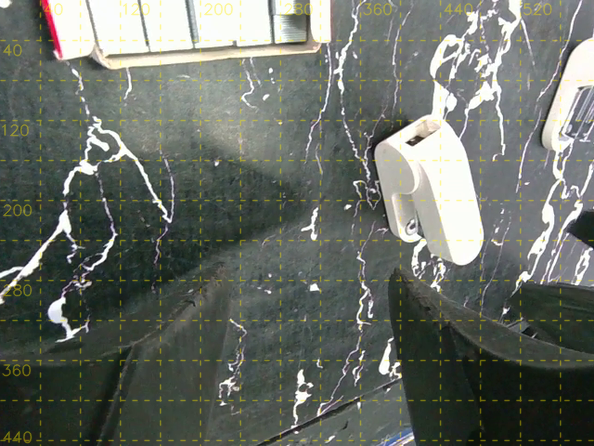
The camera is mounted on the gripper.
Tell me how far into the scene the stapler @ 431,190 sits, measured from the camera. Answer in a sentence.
The distance between the lens and the stapler @ 431,190 is 6.4 inches.
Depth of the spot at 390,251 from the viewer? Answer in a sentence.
The distance from the camera to the spot at 390,251 is 8.5 inches.
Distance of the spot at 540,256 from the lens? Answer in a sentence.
Measured from the camera, the spot at 540,256 is 12.5 inches away.
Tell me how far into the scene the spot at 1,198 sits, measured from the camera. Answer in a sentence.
Seen from the camera, the spot at 1,198 lies at a depth of 4.6 inches.
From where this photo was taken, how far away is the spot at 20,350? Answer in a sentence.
The spot at 20,350 appears at a camera distance of 5.4 inches.
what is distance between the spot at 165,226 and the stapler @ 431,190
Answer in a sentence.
distance from the spot at 165,226 to the stapler @ 431,190 is roughly 4.1 inches
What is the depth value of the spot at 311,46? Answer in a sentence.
In camera coordinates, the spot at 311,46 has a depth of 5.3 inches.
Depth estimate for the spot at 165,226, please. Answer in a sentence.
The spot at 165,226 is at a depth of 5.7 inches.
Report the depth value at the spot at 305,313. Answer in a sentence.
The distance between the lens and the spot at 305,313 is 7.9 inches.
